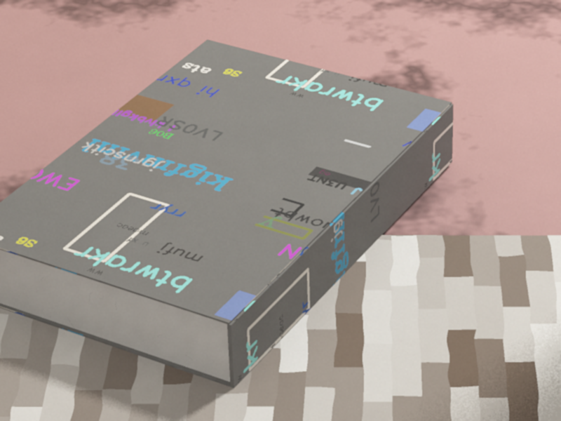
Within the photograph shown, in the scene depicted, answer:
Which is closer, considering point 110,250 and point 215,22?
point 110,250

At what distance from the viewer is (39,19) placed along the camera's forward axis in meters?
1.214

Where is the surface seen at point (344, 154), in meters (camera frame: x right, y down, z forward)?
(0.032, -0.027, 1.000)

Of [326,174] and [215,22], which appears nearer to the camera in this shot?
[326,174]

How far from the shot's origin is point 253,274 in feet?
3.002

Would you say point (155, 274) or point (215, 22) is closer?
point (155, 274)

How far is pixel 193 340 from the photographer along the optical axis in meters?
0.905

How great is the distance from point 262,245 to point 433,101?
0.510 ft

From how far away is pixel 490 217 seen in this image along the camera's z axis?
3.342 ft

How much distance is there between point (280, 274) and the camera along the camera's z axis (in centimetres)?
91.7

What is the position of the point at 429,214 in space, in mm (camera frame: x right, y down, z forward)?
(75, 2, 1022)

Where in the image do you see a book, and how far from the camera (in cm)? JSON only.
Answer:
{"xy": [217, 207], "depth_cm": 96.3}

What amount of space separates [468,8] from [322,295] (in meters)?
0.310

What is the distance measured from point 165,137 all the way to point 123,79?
0.138 meters

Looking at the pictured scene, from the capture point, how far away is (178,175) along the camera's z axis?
98.9cm

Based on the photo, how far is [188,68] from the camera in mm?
1079

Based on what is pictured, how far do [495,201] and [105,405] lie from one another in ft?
0.811

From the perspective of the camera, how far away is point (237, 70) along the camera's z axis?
3.529ft
